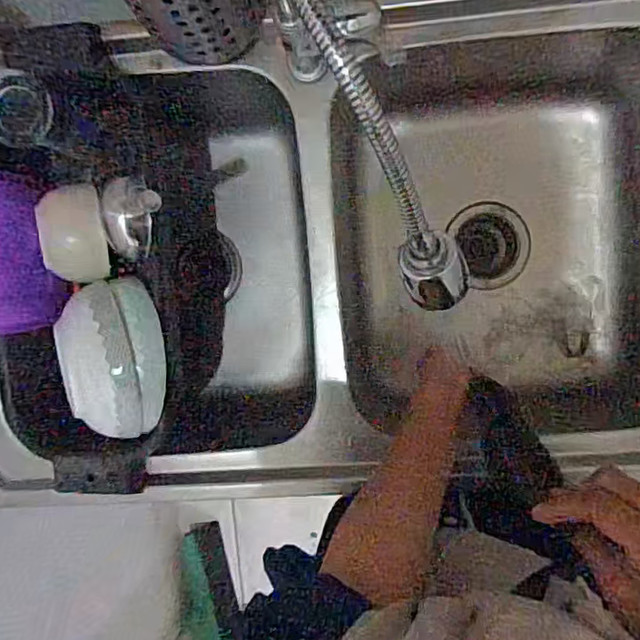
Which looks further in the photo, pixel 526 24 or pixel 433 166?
pixel 433 166

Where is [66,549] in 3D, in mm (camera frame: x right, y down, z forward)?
(-243, 225, 550)

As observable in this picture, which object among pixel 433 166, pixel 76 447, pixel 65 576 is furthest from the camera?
pixel 433 166

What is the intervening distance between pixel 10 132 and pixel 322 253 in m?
0.32

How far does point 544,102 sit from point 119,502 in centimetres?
67.7

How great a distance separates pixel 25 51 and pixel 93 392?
33.0cm

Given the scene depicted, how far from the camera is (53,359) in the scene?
0.64 meters

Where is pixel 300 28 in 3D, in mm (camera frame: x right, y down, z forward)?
(-15, -284, 545)

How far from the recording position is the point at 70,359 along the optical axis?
1.930ft

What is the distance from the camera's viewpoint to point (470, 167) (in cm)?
70.2

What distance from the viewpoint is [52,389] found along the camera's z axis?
0.64m

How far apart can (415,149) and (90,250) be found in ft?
1.33

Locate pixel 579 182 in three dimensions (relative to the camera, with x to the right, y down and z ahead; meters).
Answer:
(0.336, -0.175, 0.683)

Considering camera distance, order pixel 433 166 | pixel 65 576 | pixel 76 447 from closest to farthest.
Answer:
pixel 65 576 → pixel 76 447 → pixel 433 166

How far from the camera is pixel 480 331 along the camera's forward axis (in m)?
0.73

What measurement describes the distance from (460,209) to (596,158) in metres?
0.18

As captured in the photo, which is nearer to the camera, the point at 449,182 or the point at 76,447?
the point at 76,447

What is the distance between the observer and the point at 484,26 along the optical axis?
23.23 inches

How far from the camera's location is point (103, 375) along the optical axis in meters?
0.55

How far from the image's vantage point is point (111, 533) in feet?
1.93

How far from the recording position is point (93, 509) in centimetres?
57.2

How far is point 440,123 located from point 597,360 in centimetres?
36.7
